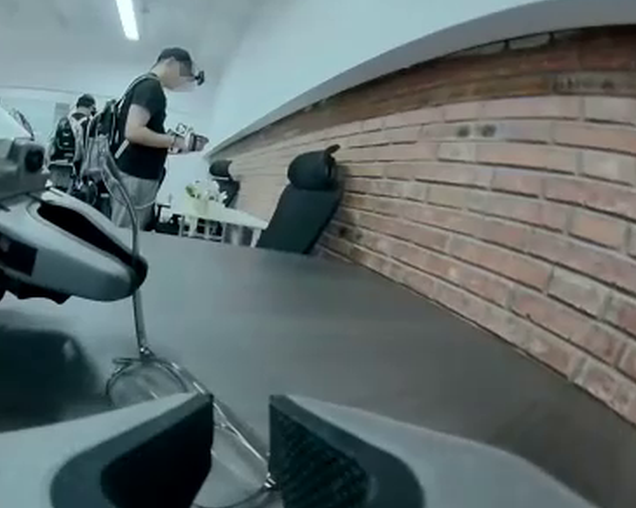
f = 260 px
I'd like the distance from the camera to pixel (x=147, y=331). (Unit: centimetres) 20.9 cm from the camera.
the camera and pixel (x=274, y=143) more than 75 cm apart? yes
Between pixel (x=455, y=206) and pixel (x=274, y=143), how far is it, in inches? 56.0 in
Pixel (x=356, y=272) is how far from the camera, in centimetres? Depth: 78.1 cm.
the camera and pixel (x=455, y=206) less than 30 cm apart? no
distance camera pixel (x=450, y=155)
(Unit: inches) 27.7 in or so.
